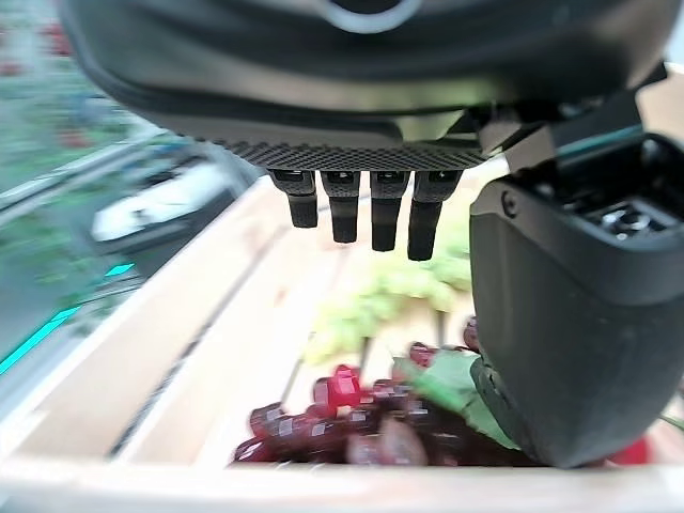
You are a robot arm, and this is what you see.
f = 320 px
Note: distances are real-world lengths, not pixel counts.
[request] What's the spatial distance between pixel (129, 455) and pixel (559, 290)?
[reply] ~27.5 cm
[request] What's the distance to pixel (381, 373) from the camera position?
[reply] ~26.4 cm
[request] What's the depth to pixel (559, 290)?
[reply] ~5.4 cm
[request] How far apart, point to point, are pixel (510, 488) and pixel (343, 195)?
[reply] ~11.3 cm
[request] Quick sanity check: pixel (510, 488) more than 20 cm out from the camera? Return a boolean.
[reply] False
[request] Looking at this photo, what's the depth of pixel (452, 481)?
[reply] ~7.9 cm
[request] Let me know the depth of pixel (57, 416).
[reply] ~18.6 cm
